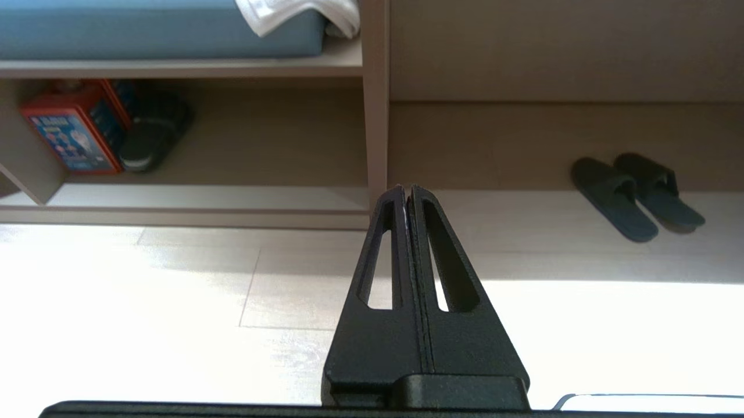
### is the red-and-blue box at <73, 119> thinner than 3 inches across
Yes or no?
no

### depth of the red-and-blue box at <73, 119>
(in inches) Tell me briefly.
Along the camera's viewing axis, the red-and-blue box at <73, 119> is 33.2 inches out.

